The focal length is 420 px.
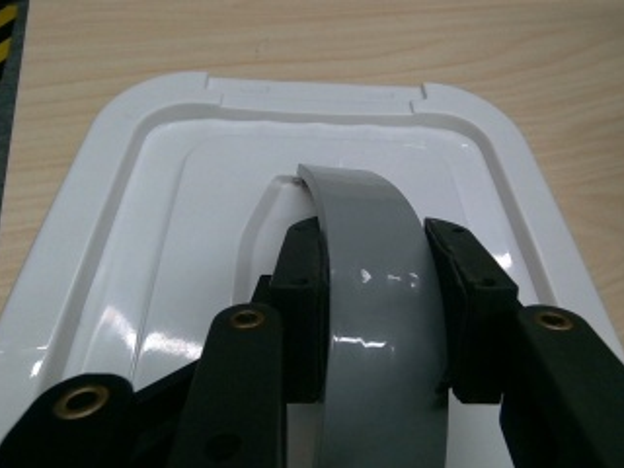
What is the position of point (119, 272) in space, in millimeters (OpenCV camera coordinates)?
(-65, 13, 148)

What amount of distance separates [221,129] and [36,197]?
75 mm

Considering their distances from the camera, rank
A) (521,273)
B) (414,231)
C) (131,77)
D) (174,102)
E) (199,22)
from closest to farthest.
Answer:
1. (414,231)
2. (521,273)
3. (174,102)
4. (131,77)
5. (199,22)

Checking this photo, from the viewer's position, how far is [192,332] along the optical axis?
0.13 m

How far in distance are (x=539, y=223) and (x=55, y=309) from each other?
17.0 centimetres

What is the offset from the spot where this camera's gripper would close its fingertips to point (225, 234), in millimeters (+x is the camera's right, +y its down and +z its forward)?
(-49, -7, 43)

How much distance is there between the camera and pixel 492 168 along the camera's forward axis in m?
0.17

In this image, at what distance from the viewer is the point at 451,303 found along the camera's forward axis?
0.08 meters

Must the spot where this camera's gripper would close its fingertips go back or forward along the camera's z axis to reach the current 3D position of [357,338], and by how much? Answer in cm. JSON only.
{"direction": "back", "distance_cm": 3.4}

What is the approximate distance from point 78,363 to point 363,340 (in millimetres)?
98

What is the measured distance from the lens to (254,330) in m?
0.07

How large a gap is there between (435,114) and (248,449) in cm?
17.0

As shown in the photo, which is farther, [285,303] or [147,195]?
[147,195]

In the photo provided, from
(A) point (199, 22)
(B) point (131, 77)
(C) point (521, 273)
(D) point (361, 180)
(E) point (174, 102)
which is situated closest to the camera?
(D) point (361, 180)

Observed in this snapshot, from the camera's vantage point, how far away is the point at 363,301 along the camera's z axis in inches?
3.24

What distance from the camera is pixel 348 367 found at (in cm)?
7.6

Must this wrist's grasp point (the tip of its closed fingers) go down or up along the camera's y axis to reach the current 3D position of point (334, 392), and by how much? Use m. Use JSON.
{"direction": "down", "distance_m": 0.021}

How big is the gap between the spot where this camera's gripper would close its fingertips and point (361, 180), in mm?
24

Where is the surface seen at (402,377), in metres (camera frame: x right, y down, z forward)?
(0.017, 0.027, 0.077)

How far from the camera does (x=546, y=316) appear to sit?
7.0cm

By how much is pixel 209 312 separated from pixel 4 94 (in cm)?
121.3

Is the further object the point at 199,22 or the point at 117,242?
the point at 199,22

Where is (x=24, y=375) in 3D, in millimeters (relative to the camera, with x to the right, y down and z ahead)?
(-78, 39, 121)

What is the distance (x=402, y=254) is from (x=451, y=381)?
27mm

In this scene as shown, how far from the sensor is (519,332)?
0.07 m

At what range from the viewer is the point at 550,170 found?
0.19m

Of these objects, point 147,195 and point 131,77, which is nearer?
point 147,195
